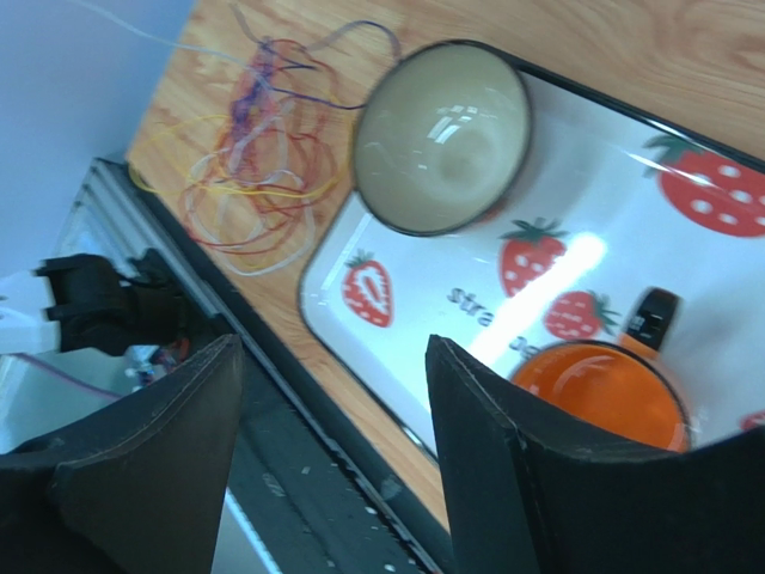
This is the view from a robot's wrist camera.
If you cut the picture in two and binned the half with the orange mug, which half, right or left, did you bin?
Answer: right
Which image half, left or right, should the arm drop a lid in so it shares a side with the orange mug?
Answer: right
